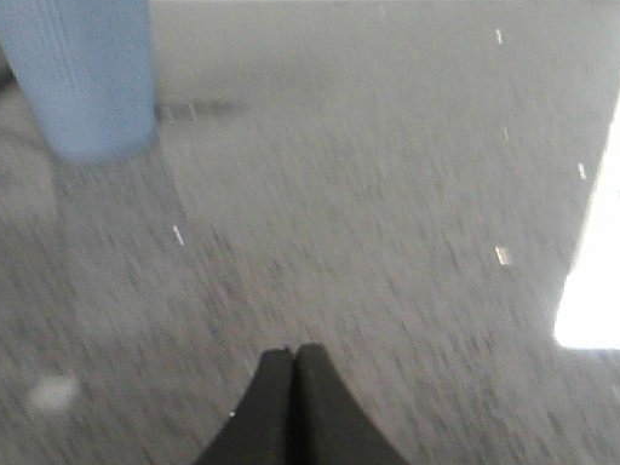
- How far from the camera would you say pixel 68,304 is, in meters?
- 0.212 meters from the camera.
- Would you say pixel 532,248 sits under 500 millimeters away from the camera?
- Yes
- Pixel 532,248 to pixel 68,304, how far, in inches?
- About 7.0 inches apart.
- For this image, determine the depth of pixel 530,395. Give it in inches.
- Maybe 7.0 inches.
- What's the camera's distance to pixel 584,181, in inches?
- I'd estimate 11.2 inches.
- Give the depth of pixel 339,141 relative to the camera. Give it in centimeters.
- It's 32.2 centimeters away.
